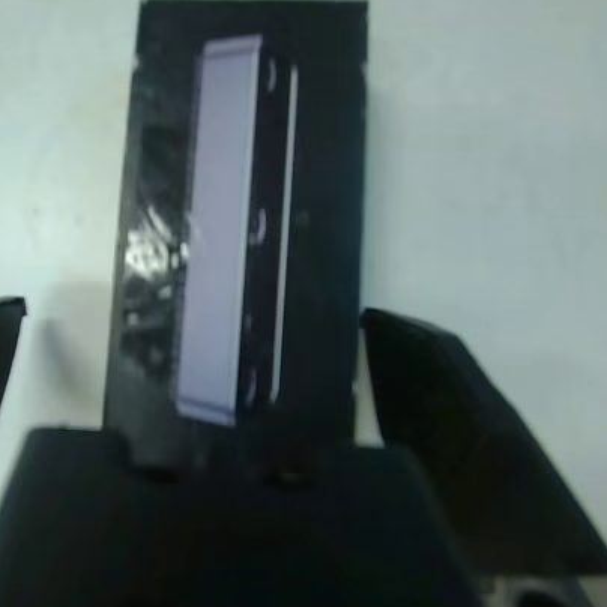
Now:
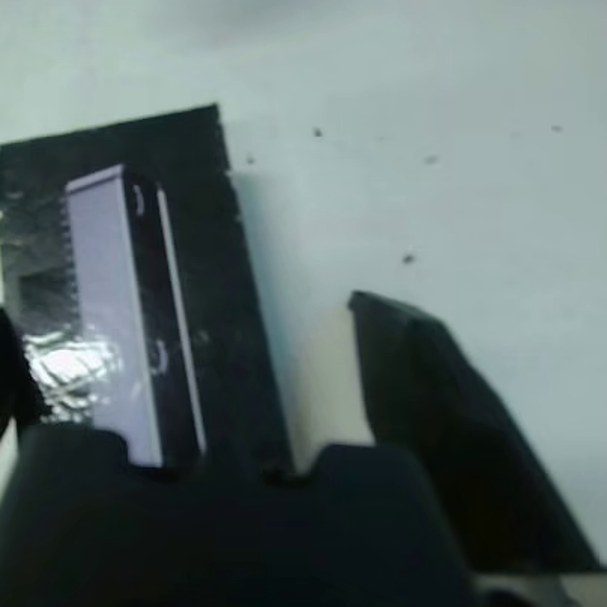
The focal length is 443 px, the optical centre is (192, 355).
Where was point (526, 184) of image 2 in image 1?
out of view
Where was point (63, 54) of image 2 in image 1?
out of view
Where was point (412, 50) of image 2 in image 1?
out of view
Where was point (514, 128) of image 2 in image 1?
out of view
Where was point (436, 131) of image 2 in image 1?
out of view
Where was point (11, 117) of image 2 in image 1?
out of view
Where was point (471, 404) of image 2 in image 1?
on the gripper
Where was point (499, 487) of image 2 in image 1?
on the gripper
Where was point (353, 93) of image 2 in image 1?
out of view
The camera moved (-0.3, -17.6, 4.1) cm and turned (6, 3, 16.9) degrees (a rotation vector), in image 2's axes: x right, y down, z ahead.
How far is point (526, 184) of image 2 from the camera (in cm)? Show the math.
Match in image 1: out of view, so can't triangulate
Depth ~ 11.2 cm
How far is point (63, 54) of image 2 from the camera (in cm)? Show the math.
Match in image 1: out of view, so can't triangulate
Depth ~ 12.7 cm
